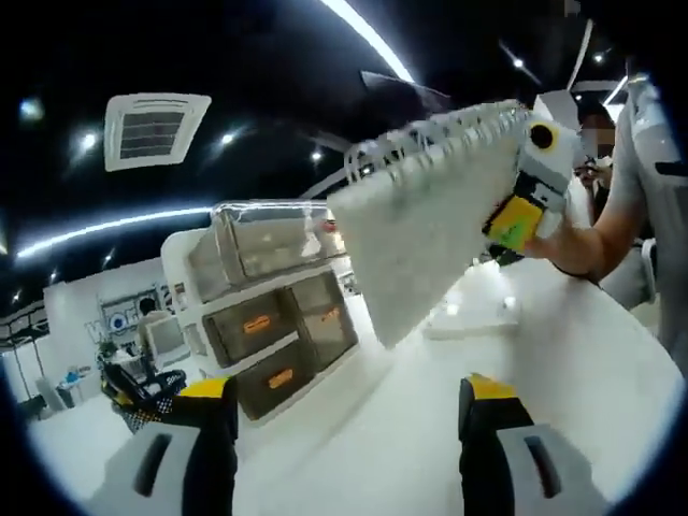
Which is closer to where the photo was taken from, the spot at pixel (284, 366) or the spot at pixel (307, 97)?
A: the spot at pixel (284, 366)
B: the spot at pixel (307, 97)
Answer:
A
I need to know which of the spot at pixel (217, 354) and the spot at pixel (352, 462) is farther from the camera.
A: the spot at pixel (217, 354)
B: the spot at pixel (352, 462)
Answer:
A
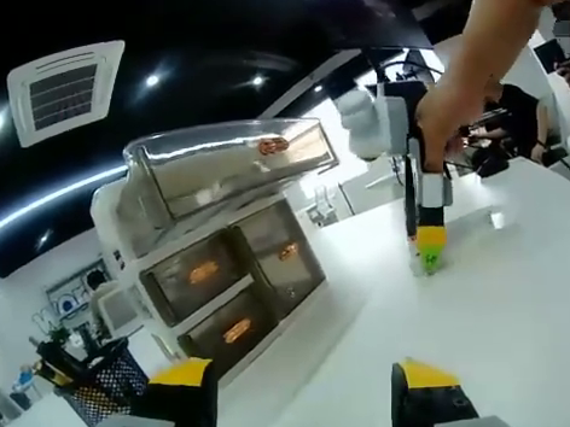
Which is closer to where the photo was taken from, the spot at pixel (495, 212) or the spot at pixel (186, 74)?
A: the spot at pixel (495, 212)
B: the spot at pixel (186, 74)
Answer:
A
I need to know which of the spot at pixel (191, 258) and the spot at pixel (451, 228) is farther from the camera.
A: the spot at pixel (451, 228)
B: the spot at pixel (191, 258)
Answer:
A
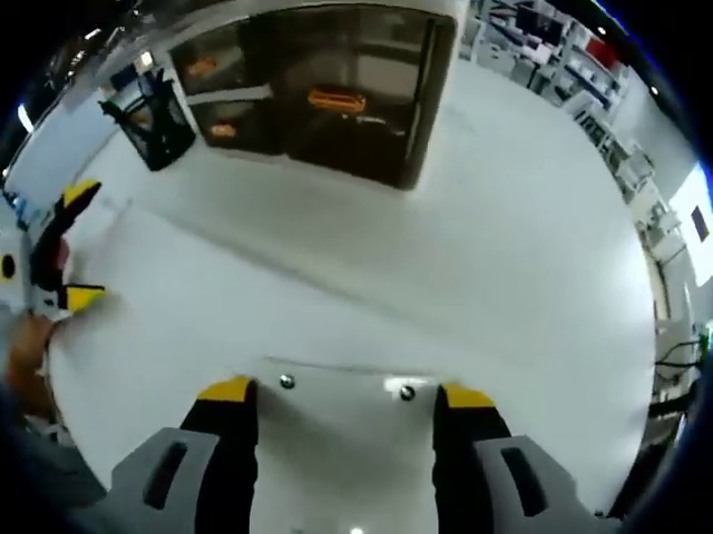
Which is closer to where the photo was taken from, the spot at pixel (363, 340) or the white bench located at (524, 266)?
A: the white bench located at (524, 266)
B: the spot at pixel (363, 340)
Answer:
B
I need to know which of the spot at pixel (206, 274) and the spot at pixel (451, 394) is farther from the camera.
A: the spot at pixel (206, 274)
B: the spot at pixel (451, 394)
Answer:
A
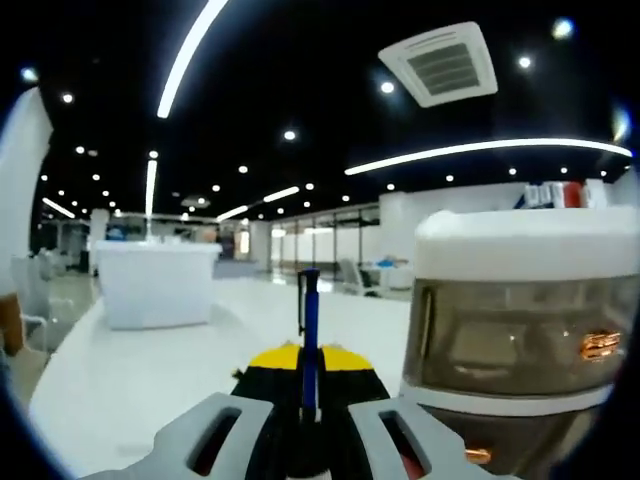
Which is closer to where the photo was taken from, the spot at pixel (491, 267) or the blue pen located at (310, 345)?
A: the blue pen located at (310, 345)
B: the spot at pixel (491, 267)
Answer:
B
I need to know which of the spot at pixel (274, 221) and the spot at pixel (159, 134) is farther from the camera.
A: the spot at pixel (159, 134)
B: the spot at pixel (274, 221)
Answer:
B
